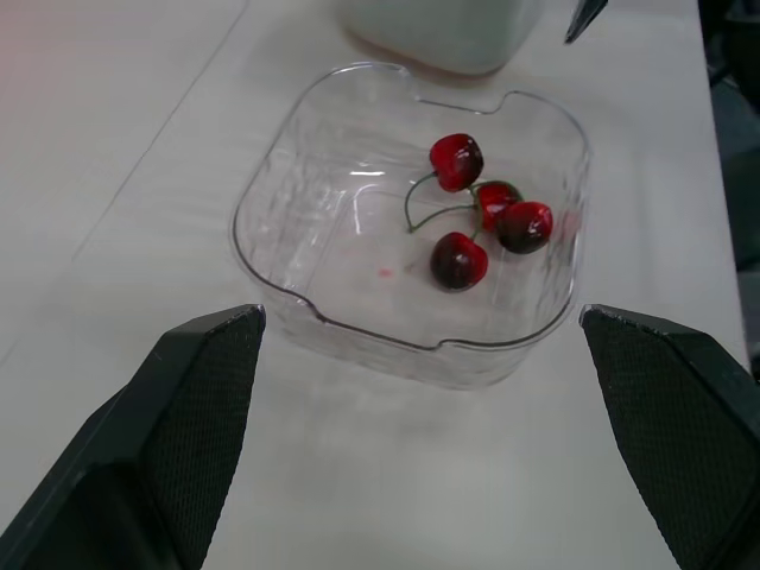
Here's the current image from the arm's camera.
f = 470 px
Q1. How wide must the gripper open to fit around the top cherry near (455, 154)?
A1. around 2.7 centimeters

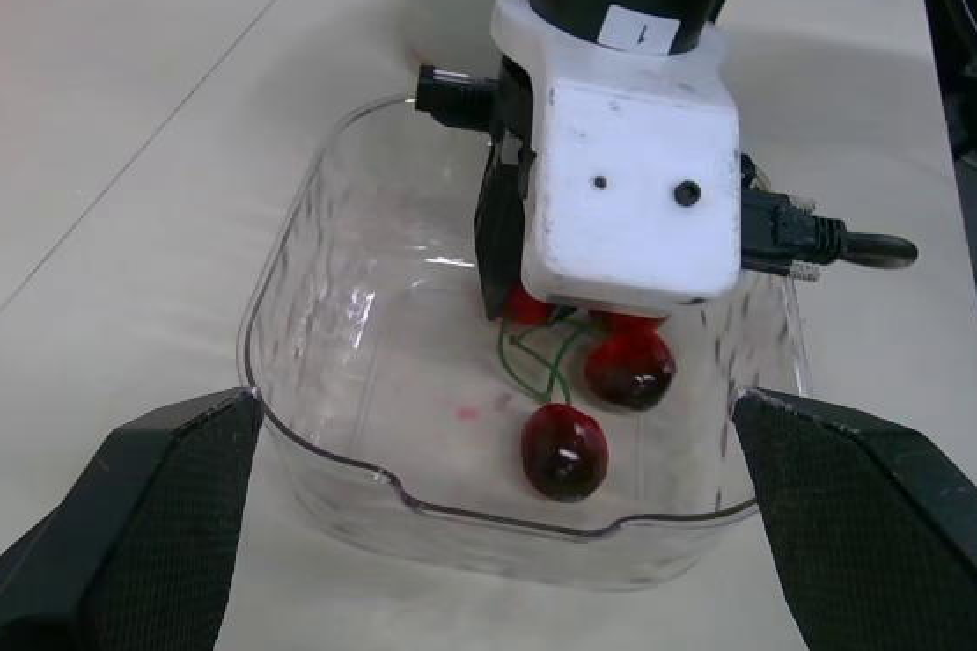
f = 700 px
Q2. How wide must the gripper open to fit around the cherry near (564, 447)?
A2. around 2.9 centimeters

